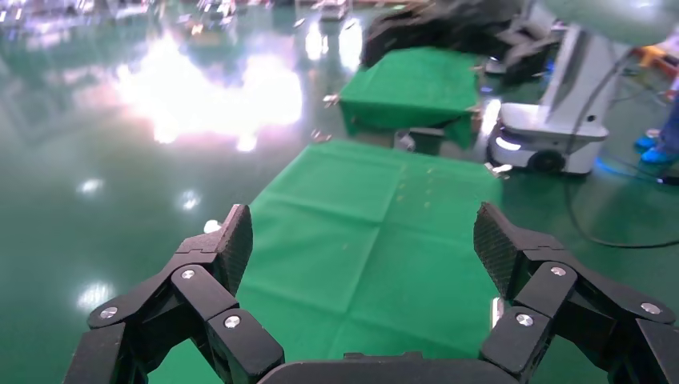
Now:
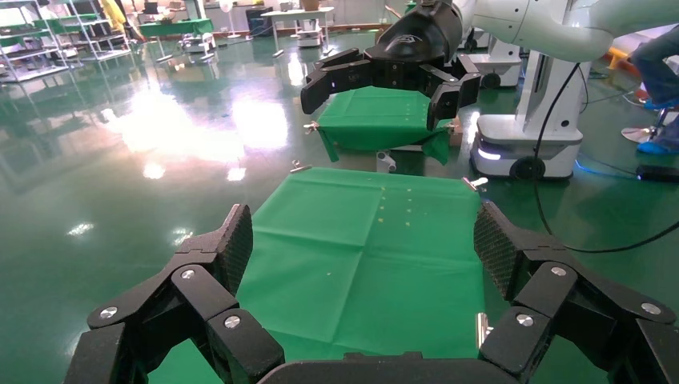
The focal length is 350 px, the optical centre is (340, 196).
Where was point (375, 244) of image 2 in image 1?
[393, 221]
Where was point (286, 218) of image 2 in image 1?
[303, 188]
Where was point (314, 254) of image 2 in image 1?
[330, 226]
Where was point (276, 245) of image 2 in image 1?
[292, 213]
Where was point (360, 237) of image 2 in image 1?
[378, 213]
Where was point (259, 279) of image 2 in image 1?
[272, 245]
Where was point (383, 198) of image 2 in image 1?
[402, 177]
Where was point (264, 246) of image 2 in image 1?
[279, 213]
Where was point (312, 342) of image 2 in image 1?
[326, 312]
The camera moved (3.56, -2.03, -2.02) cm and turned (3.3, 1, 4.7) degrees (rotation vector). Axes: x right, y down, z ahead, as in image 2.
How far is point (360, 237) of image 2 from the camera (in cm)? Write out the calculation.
Same point in image 1: (378, 213)
Lens distortion: small
Without the rotation = (378, 213) rotated by (-3.3, -1, -4.7) degrees = (374, 230)
Disparity in x = 374 - 360 = 14 px
Pixels from centre = 374 - 340 = 34 px
Depth = (focal length × move right - pixels from centre × move ahead) / disparity = (350 × 3.56 - 34 × (-2.02)) / 14 = (1246 - (-68.68)) / 14 = 1314.68 / 14 = 93.9 cm
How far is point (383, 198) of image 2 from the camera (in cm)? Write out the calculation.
Same point in image 1: (402, 177)
Lens distortion: small
Without the rotation = (402, 177) rotated by (-3.3, -1, -4.7) degrees = (395, 192)
Disparity in x = 395 - 383 = 12 px
Pixels from centre = 395 - 340 = 55 px
Depth = (focal length × move right - pixels from centre × move ahead) / disparity = (350 × 3.56 - 55 × (-2.02)) / 12 = (1246 - (-111.1)) / 12 = 1357.1 / 12 = 113.1 cm
